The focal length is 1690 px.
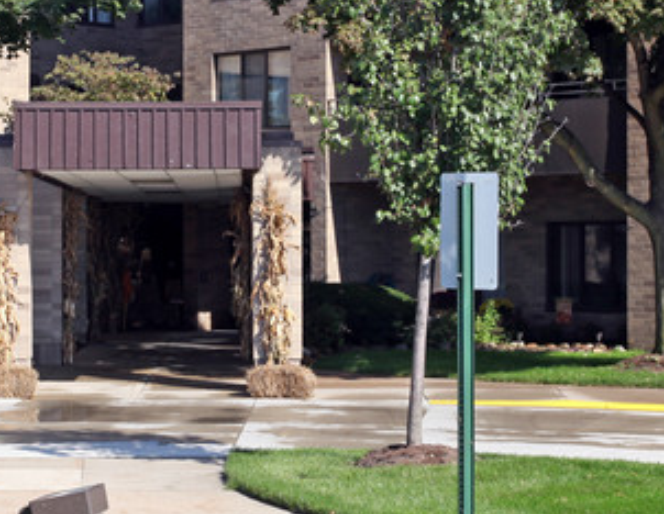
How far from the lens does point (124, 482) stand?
14757mm

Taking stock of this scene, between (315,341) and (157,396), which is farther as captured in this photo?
(315,341)

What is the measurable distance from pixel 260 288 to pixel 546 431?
5973 mm

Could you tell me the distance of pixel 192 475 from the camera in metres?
15.3

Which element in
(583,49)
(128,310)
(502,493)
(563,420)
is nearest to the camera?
(502,493)

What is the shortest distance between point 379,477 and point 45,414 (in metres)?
7.48

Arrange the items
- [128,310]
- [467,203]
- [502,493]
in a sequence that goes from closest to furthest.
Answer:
[467,203], [502,493], [128,310]

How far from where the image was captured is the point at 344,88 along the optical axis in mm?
15730

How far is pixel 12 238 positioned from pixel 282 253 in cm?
386

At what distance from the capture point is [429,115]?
15.3 meters

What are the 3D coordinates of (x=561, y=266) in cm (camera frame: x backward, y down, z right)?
(-3518, 20, 472)

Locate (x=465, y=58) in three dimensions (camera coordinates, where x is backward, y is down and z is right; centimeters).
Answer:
(-1505, -177, 118)

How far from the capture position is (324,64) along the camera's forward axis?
3592 centimetres

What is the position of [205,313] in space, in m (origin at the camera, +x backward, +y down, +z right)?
(-41.23, 1.37, -3.09)

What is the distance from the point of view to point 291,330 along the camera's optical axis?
23.9 m

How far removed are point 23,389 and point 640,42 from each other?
11.0 m

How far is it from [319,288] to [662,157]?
8.42 metres

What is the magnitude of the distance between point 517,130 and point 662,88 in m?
12.3

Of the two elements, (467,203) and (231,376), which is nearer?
(467,203)

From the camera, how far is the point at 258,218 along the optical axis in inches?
949

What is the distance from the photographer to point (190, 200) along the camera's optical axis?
36174 mm

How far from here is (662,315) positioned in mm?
27411

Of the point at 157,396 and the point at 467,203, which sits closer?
the point at 467,203
